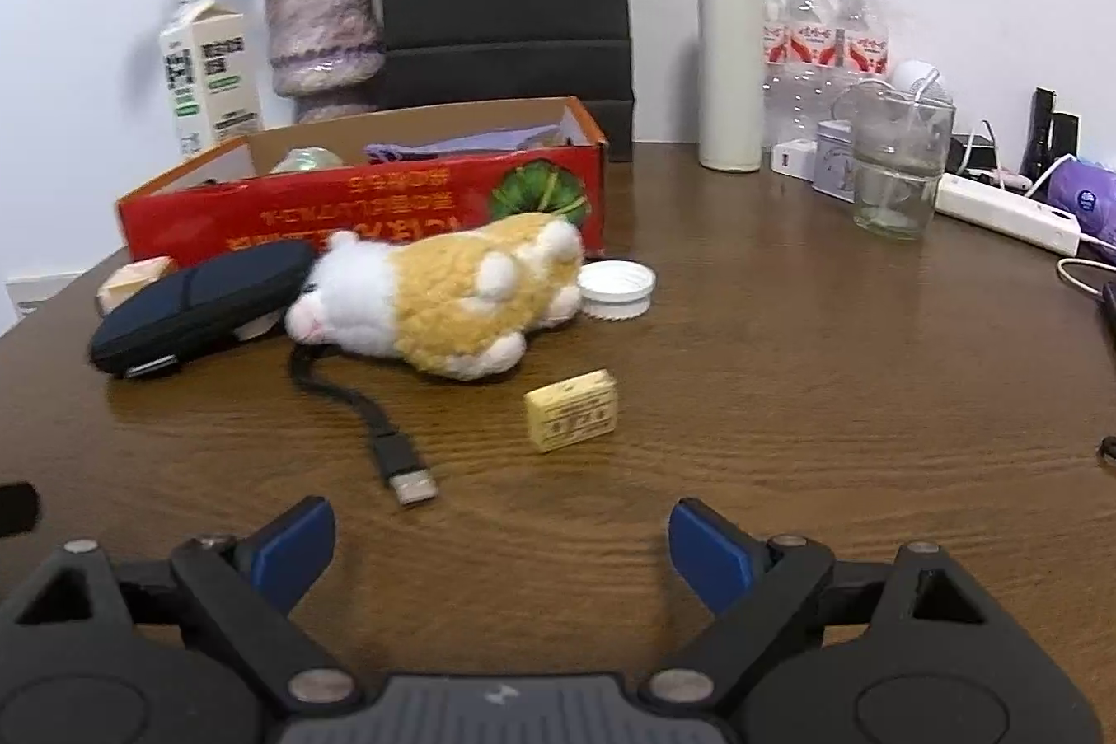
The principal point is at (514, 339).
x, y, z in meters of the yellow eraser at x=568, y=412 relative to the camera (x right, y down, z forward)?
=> [0.021, 0.018, 0.211]
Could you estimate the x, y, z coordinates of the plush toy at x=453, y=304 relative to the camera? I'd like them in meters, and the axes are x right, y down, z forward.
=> [-0.020, -0.021, 0.231]
